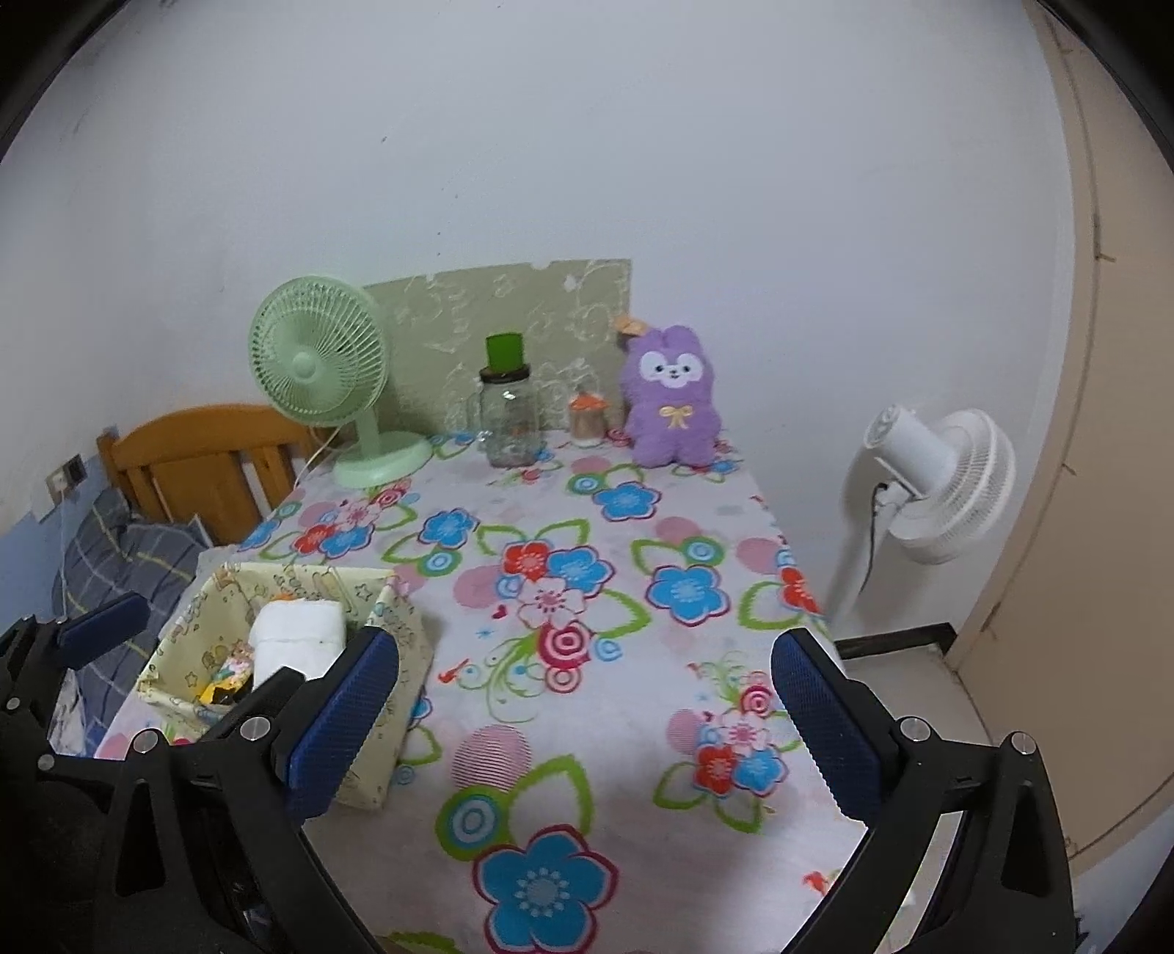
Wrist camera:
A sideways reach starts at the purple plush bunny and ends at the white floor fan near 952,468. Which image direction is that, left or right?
right
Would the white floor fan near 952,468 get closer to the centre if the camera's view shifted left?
no
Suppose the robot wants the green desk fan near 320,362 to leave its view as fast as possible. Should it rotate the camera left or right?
right
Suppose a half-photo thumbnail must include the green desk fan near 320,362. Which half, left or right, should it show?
left
